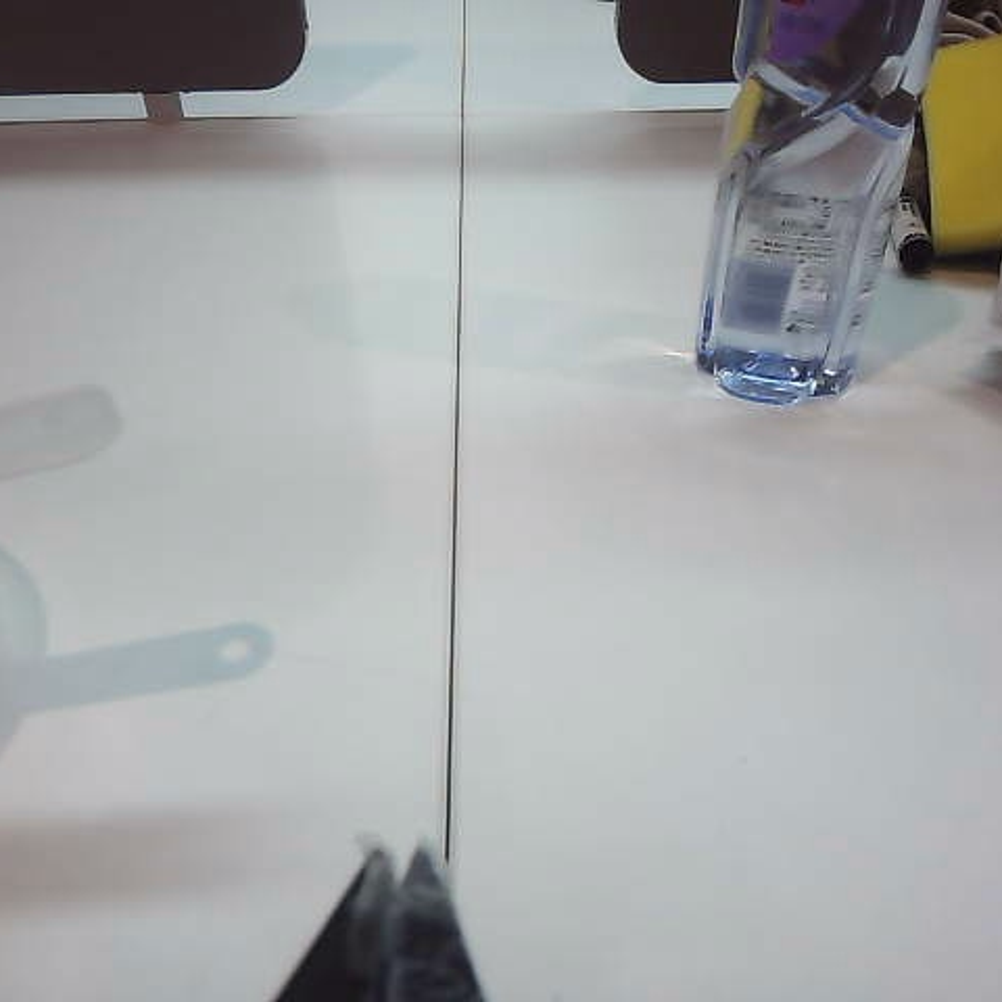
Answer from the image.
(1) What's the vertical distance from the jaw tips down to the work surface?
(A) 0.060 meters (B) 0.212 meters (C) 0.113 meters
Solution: C
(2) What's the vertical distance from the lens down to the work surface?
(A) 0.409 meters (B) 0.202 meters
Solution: B
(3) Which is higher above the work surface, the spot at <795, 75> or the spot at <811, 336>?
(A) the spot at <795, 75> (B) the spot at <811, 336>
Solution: A
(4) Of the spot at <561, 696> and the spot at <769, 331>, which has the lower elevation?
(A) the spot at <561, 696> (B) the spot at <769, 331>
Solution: A
